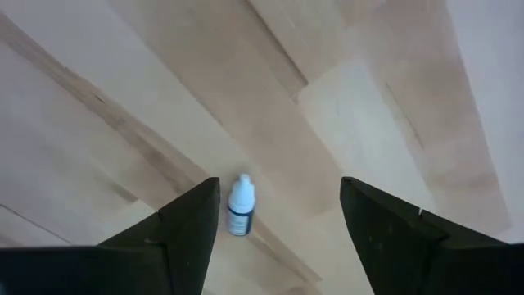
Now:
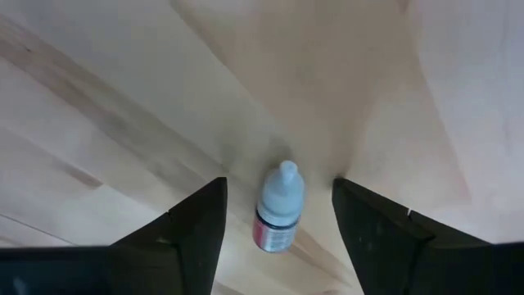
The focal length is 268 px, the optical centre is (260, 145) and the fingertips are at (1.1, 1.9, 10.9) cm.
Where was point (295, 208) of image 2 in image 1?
[250, 201]
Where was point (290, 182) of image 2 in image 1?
[246, 184]
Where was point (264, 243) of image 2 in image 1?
[231, 227]
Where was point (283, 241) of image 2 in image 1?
[243, 225]
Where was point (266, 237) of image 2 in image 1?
[232, 222]
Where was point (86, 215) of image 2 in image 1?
[117, 226]
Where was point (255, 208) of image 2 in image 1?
[226, 204]
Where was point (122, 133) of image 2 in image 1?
[159, 162]
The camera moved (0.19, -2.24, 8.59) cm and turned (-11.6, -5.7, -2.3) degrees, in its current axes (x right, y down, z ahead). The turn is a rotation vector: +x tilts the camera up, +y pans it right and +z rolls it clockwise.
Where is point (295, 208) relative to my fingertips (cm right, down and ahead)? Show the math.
Same point in image 1: (250, 201)
Lens distortion: small
Corrected for the turn = (250, 201) rotated by (11.6, 5.7, 2.3) degrees = (276, 146)
Disparity in y = 146 - 208 = -62 px
Pixels from centre = 146 - 145 = 1 px
Depth = (focal length · move down - pixels from centre · move ahead) / disparity = (268 · (-2.24) - 1 · 8.59) / (-62) = (-600.32 - 8.59) / (-62) = -608.91 / (-62) = 9.8 cm
Right of the camera = (x - centre x) · depth / focal length = (295 - 260) · 9.8 / 268 = 1.3 cm
Down from the camera = (y - centre y) · depth / focal length = (208 - 145) · 9.8 / 268 = 2.3 cm
From the fingertips = (right, down, depth) - fingertips = (1.3, 2.3, 9.8) - (1.1, 1.9, 10.9) = (0.2, 0.4, -1.1) cm
Between the fingers? yes
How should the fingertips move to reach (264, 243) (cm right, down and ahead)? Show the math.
Same point in image 1: (231, 227)
Lens distortion: small
Corrected for the turn = (231, 227) rotated by (11.6, 5.7, 2.3) degrees = (256, 169)
Disparity in y = 169 - 243 = -74 px
Pixels from centre = 169 - 145 = 24 px
Depth = (focal length · move down - pixels from centre · move ahead) / disparity = (268 · (-2.24) - 24 · 8.59) / (-74) = (-600.32 - 206.16) / (-74) = -806.48 / (-74) = 10.9 cm
Right of the camera = (x - centre x) · depth / focal length = (264 - 260) · 10.9 / 268 = 0.2 cm
Down from the camera = (y - centre y) · depth / focal length = (243 - 145) · 10.9 / 268 = 4.0 cm
From the fingertips = (right, down, depth) - fingertips = (0.2, 4.0, 10.9) - (1.1, 1.9, 10.9) = (-0.9, 2.1, 0.0) cm
Between the fingers? no
